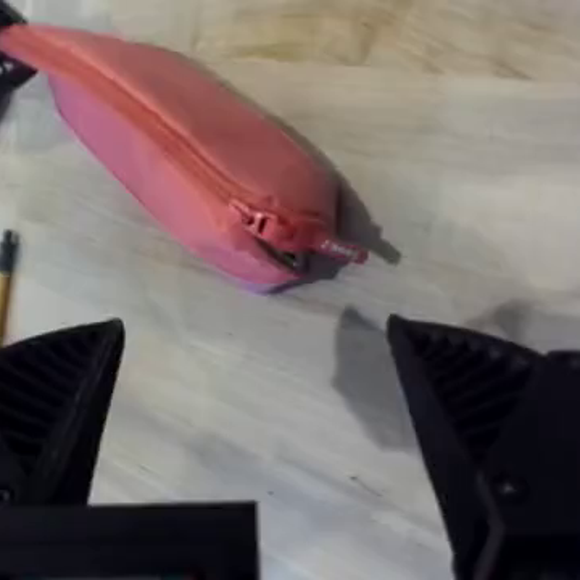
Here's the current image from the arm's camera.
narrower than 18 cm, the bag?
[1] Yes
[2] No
[1] Yes
